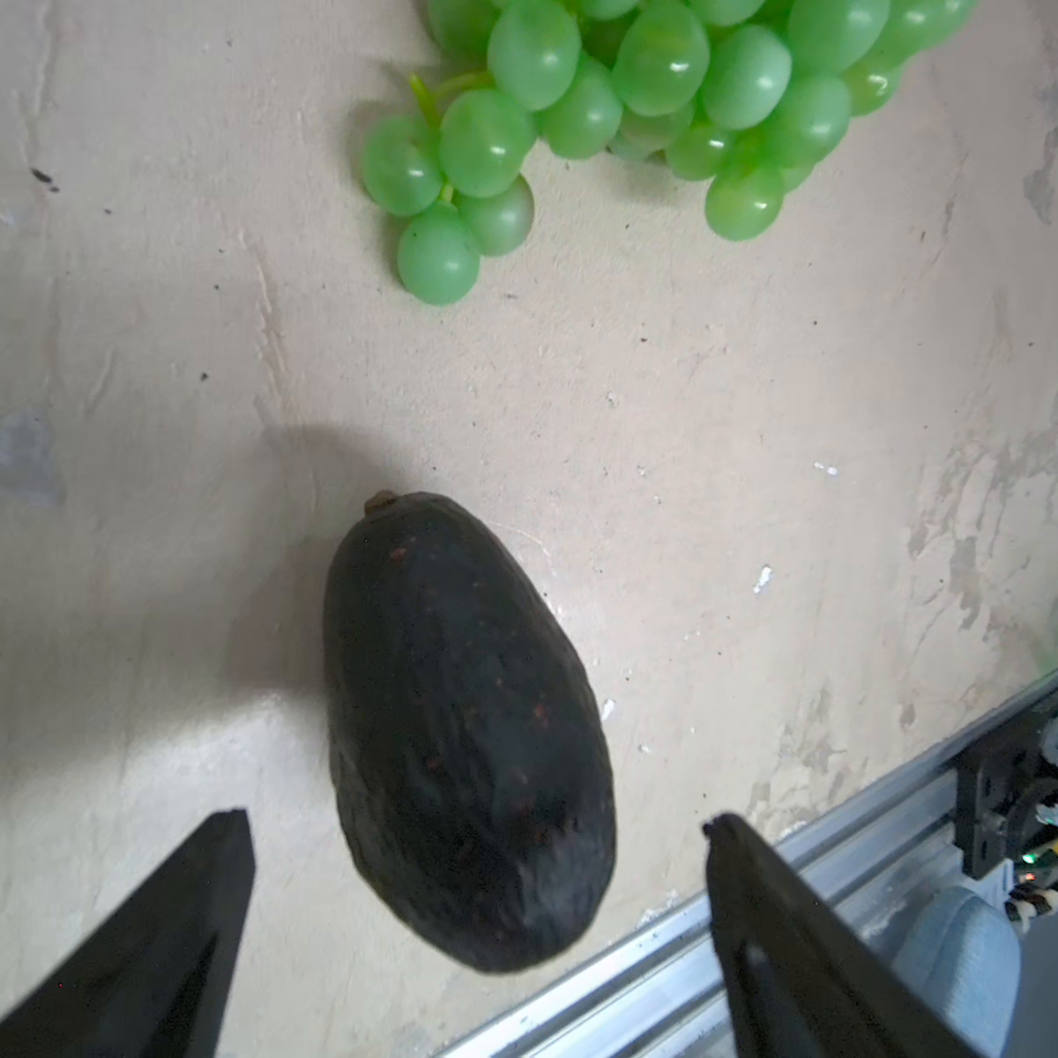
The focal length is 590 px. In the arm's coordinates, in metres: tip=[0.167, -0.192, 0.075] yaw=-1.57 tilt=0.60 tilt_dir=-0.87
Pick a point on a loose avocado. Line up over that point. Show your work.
Loose avocado: pixel (456, 733)
Spot straight below the gripper: (453, 830)
Error right in the image ≈ 0.003 m
Error up in the image ≈ 0.014 m
Image right, in the arm's axes = (cos(yaw), sin(yaw)) = (cos(-1.57), sin(-1.57)) = (0.001, -1.000)
Image up, in the arm's axes = (-sin(yaw), cos(yaw)) = (1.000, 0.001)
Move = error right × image right + error up × image up = 0.003 × (0.001, -1.000) + 0.014 × (1.000, 0.001) = (0.014, -0.003) m
Target = tip + move = (0.167, -0.192) + (0.014, -0.003) = (0.181, -0.195) m
Distance to move = √(0.014² + (-0.003)²) = 0.014 m
Lined up already (within 0.02 m)? 0.014 < 0.02, so yes
